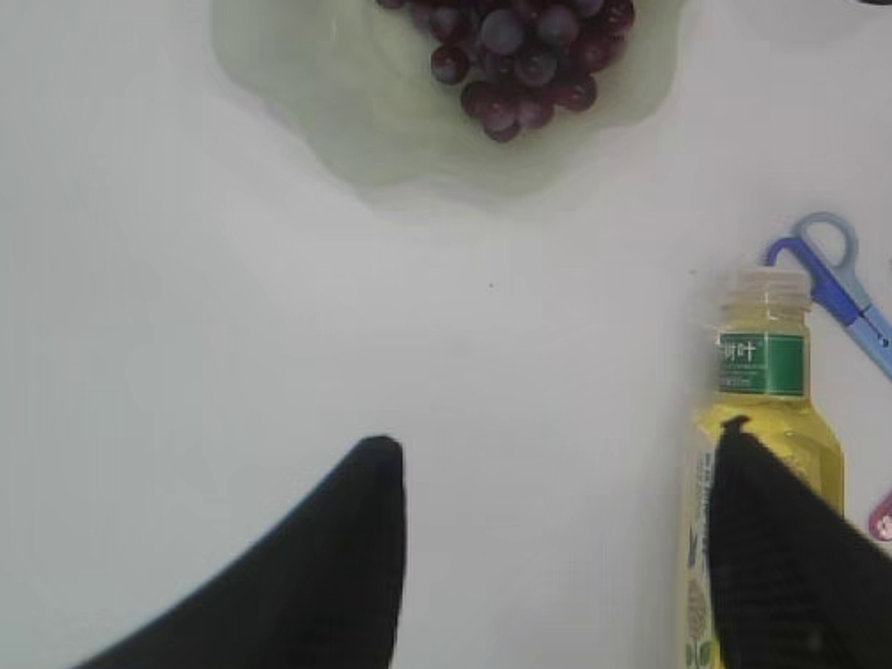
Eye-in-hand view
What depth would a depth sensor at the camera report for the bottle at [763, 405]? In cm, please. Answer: 39.1
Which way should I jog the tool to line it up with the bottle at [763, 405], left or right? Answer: right
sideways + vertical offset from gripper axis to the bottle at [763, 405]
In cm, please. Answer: right by 9.4; down by 12.5
